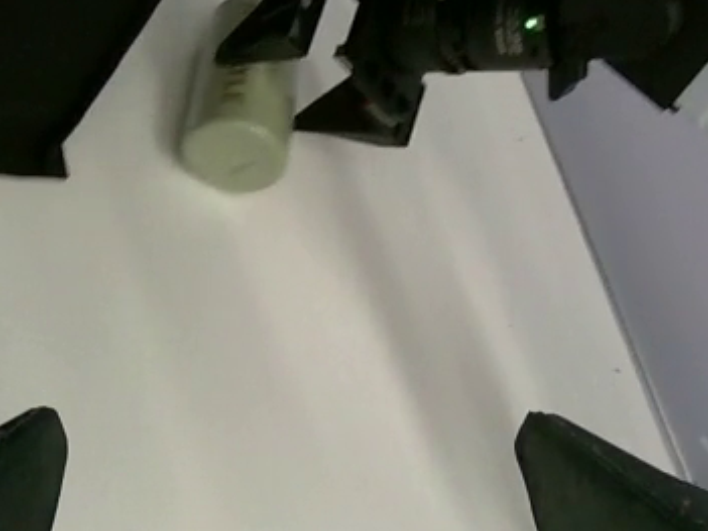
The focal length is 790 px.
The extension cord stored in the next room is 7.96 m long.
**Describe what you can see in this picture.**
A black robot arm reaches in from the top with its gripper at a pale greenish cylinder on a white surface, while the dark tips of another gripper show at the lower left and right edges.

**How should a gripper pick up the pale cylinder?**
Gently, by its curved sides.

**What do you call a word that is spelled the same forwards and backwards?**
A palindrome.

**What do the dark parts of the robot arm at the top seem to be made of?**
They seem to be made of black plastic.

**Identify whether the plastic container at pixel (234, 126) is left or right of the gripper in the image.**
left

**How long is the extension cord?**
7.96 m

**Along the approach axis only, how far from the fingertips to the plastic container at pixel (234, 126), in m?**
0.327

